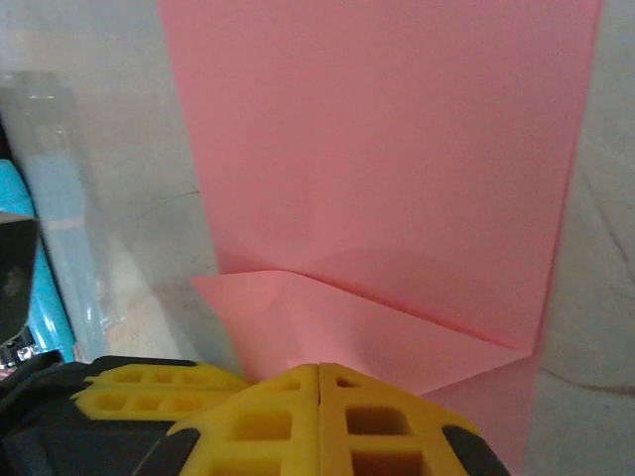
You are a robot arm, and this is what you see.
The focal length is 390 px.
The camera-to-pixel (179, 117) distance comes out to 13.2 centimeters.
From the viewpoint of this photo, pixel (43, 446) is 10.8 centimeters away.
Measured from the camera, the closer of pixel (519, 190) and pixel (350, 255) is pixel (519, 190).
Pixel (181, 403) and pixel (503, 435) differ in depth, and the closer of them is pixel (503, 435).
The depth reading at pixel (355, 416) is 7.1 centimeters.
